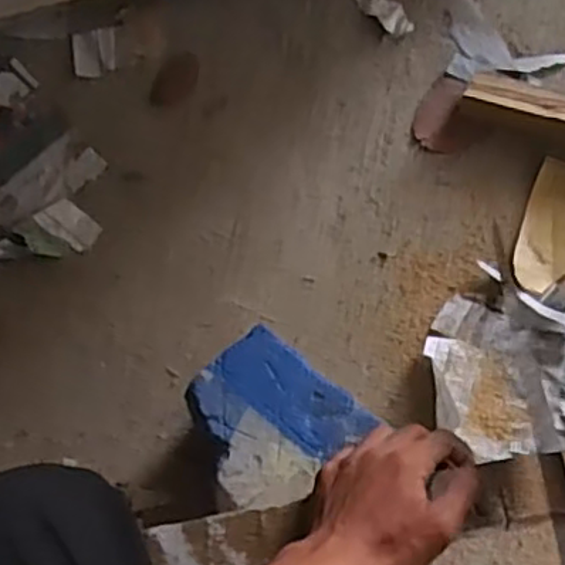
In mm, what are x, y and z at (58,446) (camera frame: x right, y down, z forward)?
(-187, 138, 694)

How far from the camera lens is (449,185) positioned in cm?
75.8

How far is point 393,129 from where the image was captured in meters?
0.79

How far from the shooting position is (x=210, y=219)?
76.2 centimetres

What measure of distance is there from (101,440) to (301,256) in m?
0.24

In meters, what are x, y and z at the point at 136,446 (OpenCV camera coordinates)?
(-0.122, 0.138, 0.690)

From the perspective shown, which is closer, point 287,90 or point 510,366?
point 510,366

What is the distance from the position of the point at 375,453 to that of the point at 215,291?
0.889ft

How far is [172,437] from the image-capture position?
695 mm

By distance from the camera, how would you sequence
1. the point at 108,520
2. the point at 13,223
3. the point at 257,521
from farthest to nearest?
the point at 13,223 → the point at 257,521 → the point at 108,520

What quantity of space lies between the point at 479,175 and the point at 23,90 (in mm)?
449

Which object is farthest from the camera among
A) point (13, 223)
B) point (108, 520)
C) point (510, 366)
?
point (13, 223)

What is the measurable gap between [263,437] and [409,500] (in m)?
0.16

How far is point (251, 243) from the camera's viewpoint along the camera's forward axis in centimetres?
75.2

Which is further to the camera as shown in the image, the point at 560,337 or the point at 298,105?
the point at 298,105

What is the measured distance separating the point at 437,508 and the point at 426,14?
1.743 ft

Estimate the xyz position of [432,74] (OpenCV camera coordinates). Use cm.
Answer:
(14.7, -20.2, 80.3)

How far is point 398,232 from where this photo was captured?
2.454ft

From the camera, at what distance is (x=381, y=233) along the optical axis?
0.75m

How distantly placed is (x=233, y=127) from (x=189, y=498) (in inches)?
13.86

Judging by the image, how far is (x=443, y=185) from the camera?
2.489ft

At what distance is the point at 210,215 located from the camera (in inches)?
30.09

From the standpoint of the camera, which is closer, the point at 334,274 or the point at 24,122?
the point at 334,274
